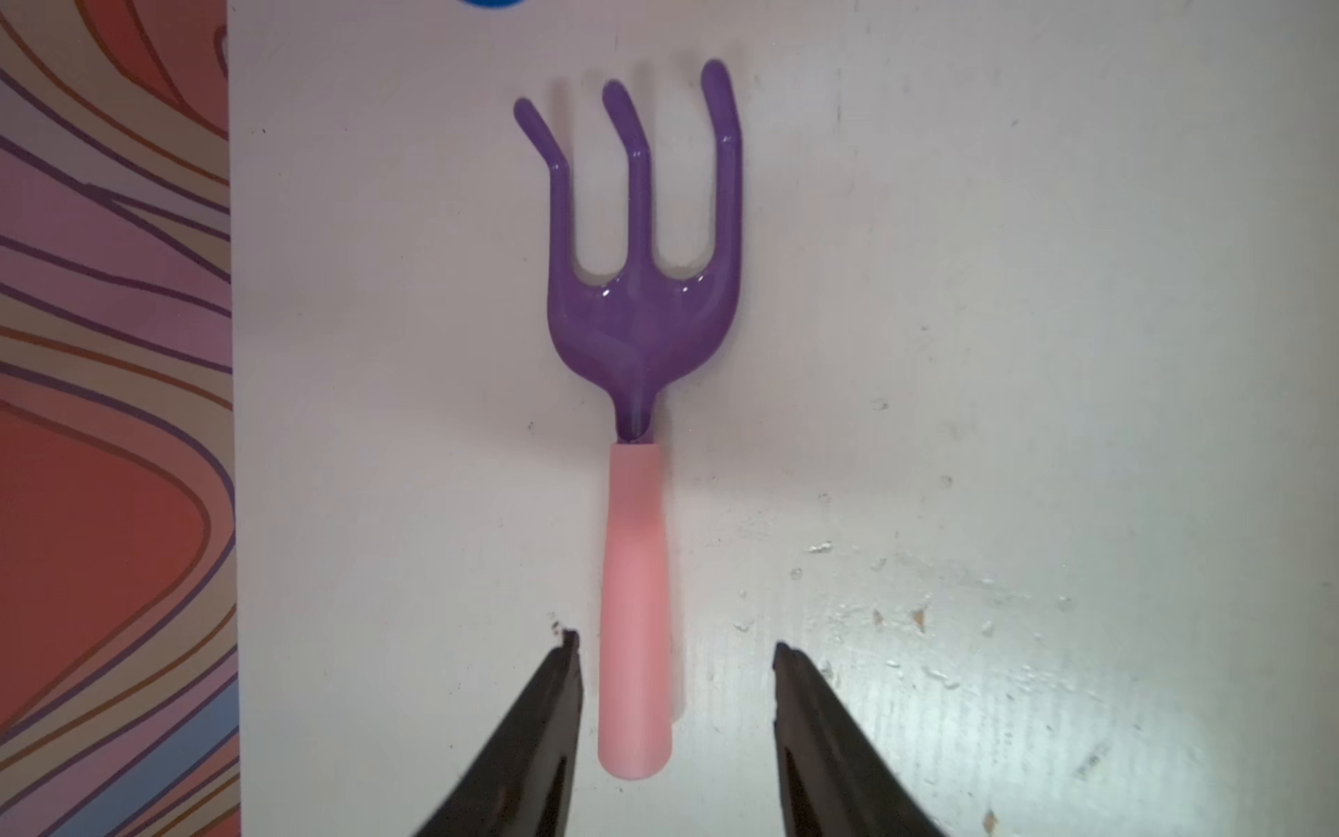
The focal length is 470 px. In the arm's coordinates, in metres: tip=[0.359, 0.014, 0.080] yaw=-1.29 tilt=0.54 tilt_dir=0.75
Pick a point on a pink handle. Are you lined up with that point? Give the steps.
Pink handle: pixel (634, 608)
Where the gripper would land: (723, 566)
Offset right in the picture ≈ -0.027 m
Offset up in the picture ≈ -0.010 m
Picture right, in the arm's axes = (cos(yaw), sin(yaw)) = (cos(-1.29), sin(-1.29)) = (0.277, -0.961)
Picture up, in the arm's axes = (-sin(yaw), cos(yaw)) = (0.961, 0.277)
Move = offset right × picture right + offset up × picture up = -0.027 × (0.277, -0.961) + (-0.010) × (0.961, 0.277) = (-0.017, 0.023) m
Target = tip + move = (0.359, 0.014) + (-0.017, 0.023) = (0.342, 0.037) m
Length of the move = √((-0.017)² + 0.023²) = 0.029 m
Lined up (within 0.02 m)? 0.029 ≥ 0.02, so no
